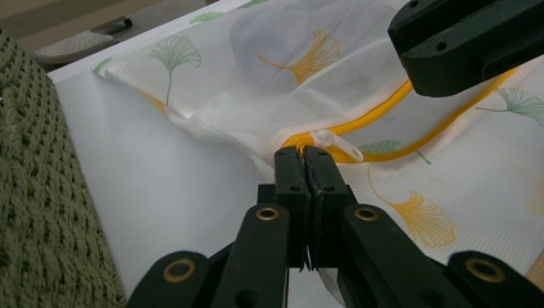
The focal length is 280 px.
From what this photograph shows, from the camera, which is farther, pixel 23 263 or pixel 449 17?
pixel 23 263

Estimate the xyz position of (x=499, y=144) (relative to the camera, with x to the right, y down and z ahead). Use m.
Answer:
(0.171, -0.007, 0.208)

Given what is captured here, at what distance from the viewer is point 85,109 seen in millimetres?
306

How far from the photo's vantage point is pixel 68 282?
13.2 centimetres

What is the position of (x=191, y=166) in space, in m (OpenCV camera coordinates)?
(-0.068, 0.010, 0.234)

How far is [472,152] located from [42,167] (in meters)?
0.30

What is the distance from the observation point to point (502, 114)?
22.5 centimetres

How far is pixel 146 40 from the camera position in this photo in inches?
15.30

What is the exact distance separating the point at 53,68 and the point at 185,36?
6.002ft

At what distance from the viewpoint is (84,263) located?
0.508ft

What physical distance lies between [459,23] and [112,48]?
43.1cm

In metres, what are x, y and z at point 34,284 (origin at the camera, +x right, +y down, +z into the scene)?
(-0.097, 0.053, 0.112)

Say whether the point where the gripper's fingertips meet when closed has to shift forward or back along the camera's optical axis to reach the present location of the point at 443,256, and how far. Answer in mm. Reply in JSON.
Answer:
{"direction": "forward", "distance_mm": 50}

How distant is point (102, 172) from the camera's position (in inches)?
9.57

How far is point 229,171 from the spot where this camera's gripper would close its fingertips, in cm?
12.1

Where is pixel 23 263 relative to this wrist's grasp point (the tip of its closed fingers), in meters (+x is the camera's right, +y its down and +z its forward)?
(-0.114, 0.038, 0.002)

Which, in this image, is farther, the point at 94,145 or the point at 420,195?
the point at 94,145

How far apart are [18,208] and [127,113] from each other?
6.92 inches

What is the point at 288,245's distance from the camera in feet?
0.20

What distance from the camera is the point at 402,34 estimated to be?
0.325 ft

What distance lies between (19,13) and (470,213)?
147.7 centimetres

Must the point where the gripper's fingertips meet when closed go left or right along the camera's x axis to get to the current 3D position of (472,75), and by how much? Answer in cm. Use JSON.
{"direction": "right", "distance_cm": 5.4}

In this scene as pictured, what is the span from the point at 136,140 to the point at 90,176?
0.162 ft

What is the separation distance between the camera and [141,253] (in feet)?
0.62

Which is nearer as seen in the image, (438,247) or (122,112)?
(438,247)

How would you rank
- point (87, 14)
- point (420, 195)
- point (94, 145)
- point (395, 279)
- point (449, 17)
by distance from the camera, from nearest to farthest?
1. point (395, 279)
2. point (449, 17)
3. point (420, 195)
4. point (94, 145)
5. point (87, 14)

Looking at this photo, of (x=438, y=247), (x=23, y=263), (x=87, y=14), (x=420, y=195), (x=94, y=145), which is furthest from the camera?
(x=87, y=14)
